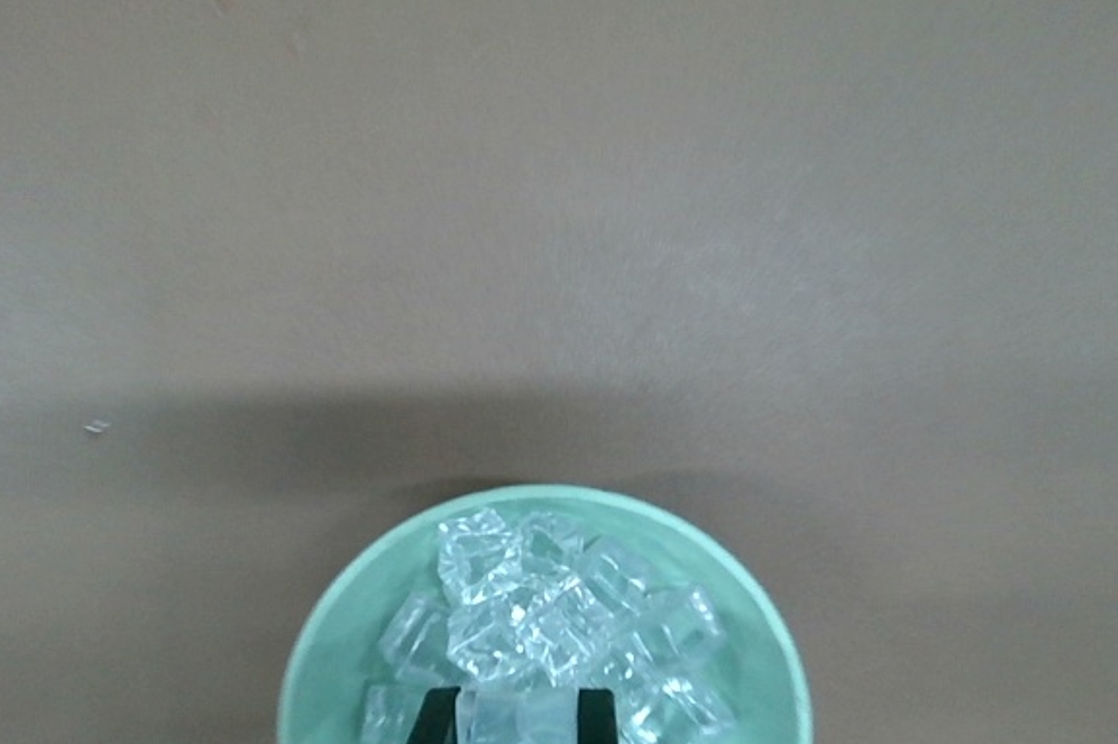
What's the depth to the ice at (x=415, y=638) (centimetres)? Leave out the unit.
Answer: 21.1
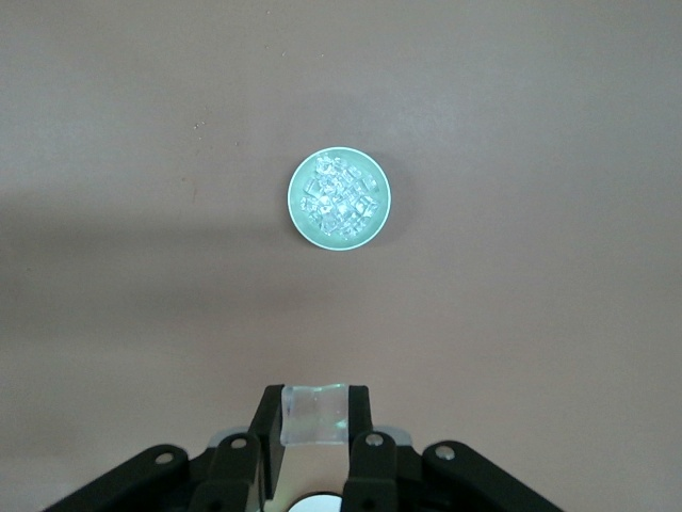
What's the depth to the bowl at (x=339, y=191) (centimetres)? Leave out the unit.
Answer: 55.9
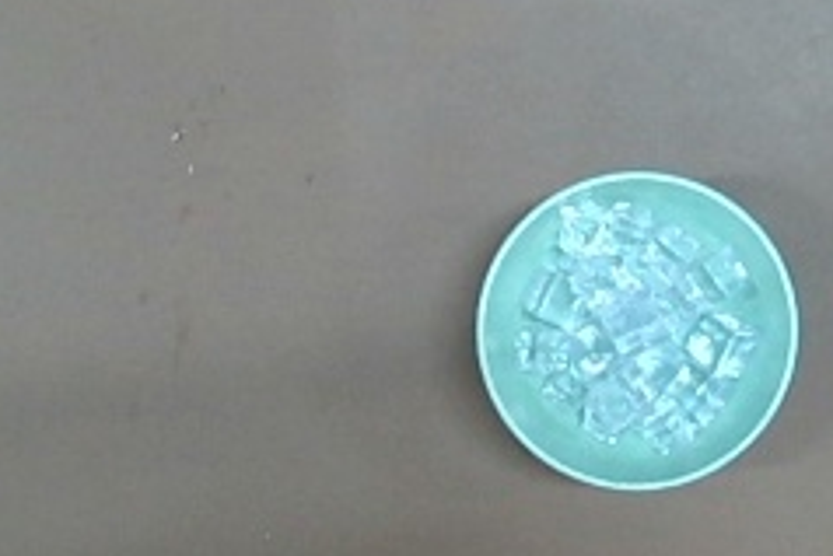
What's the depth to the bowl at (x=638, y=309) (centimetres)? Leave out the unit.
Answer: 59.1
